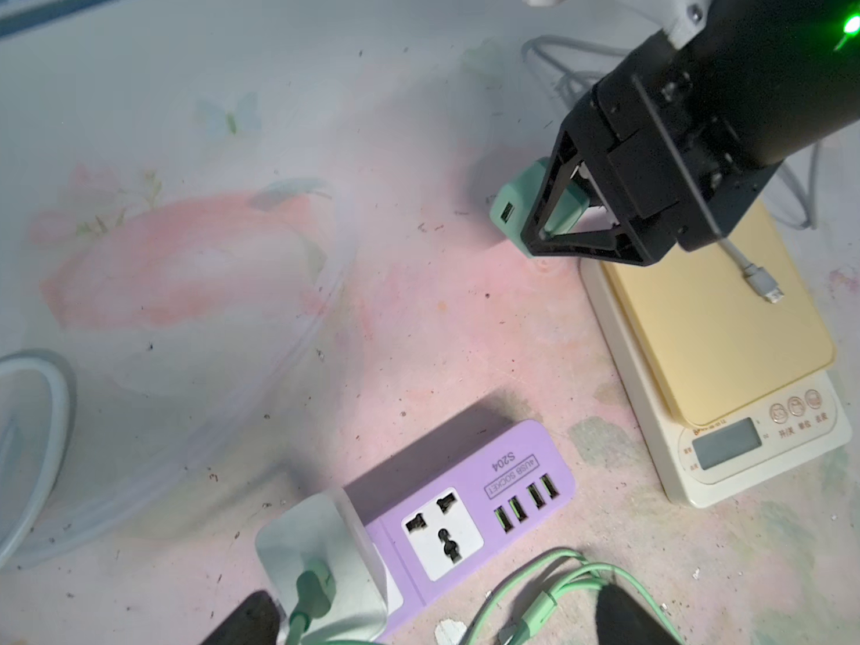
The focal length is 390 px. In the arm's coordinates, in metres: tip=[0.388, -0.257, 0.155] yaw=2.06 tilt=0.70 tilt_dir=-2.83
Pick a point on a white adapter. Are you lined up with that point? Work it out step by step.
White adapter: pixel (347, 543)
Going straight down, the gripper lands at: (403, 525)
Error right in the picture ~ -0.025 m
Error up in the picture ~ 0.002 m
Picture right, in the arm's axes = (cos(yaw), sin(yaw)) = (cos(2.06), sin(2.06)) = (-0.470, 0.883)
Picture up, in the arm's axes = (-sin(yaw), cos(yaw)) = (-0.883, -0.470)
Move = error right * picture right + error up * picture up = -0.025 * (-0.470, 0.883) + 0.002 * (-0.883, -0.470) = (0.010, -0.023) m
New position = tip + move = (0.388, -0.257) + (0.010, -0.023) = (0.398, -0.280) m
Distance to move = sqrt(0.010**2 + (-0.023)**2) = 0.025 m
Lined up (within 0.02 m)? 0.025 >= 0.02, so no
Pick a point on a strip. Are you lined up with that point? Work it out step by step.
Strip: pixel (464, 511)
Going straight down, the gripper lands at: (403, 525)
Error right in the picture ~ 0.033 m
Error up in the picture ~ 0.006 m
Picture right, in the arm's axes = (cos(yaw), sin(yaw)) = (cos(2.06), sin(2.06)) = (-0.470, 0.883)
Picture up, in the arm's axes = (-sin(yaw), cos(yaw)) = (-0.883, -0.470)
Move = error right * picture right + error up * picture up = 0.033 * (-0.470, 0.883) + 0.006 * (-0.883, -0.470) = (-0.021, 0.026) m
New position = tip + move = (0.388, -0.257) + (-0.021, 0.026) = (0.367, -0.231) m
Distance to move = sqrt((-0.021)**2 + 0.026**2) = 0.033 m
Lined up (within 0.02 m)? 0.033 >= 0.02, so no
